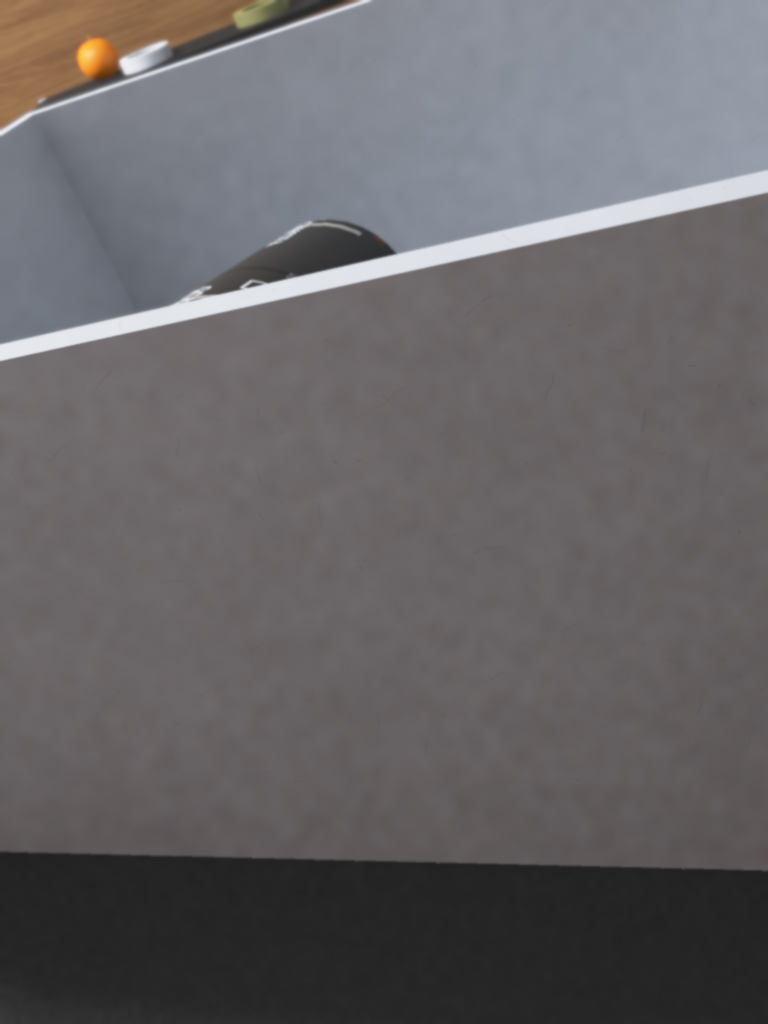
The camera is separated from the spot at pixel <583, 110> by 0.406 m.
The z-distance from the camera to the spot at pixel <67, 496> is 0.201 m.
From the viewpoint of this photo, the spot at pixel <423, 643> is 0.206 m away.
Of the spot at pixel <288, 331> and the spot at pixel <180, 565>, the camera is closer to the spot at pixel <288, 331>.
In the real scene, the spot at pixel <583, 110> and the spot at pixel <63, 731> are separated by 0.324 m, point to point.
